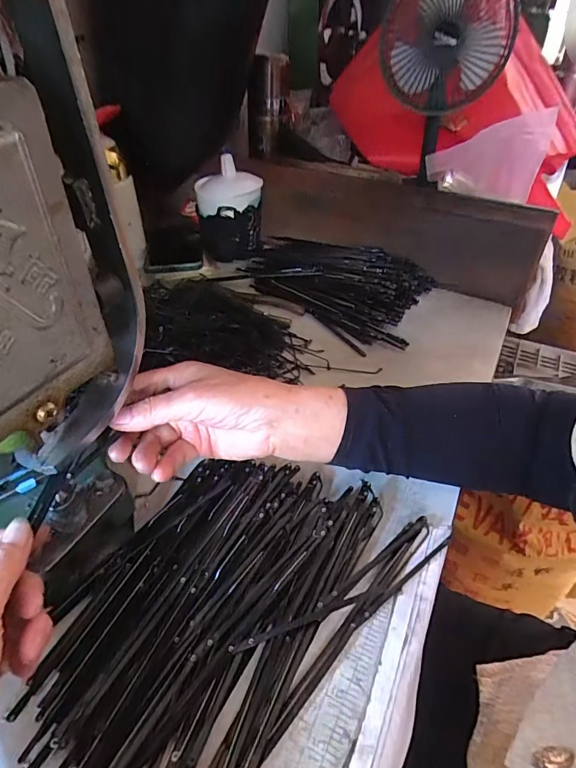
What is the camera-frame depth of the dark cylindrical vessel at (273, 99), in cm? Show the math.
Opposite edges: (270, 53), (270, 155)
True span across the line of sight ≈ 13.6 cm
Span in the image = 155 − 53 = 102 px
Focal length ≈ 430 px
Distance from the camera = focal length × true span ÷ span in the image = 430 × 13.6 ÷ 102 = 57.3 cm
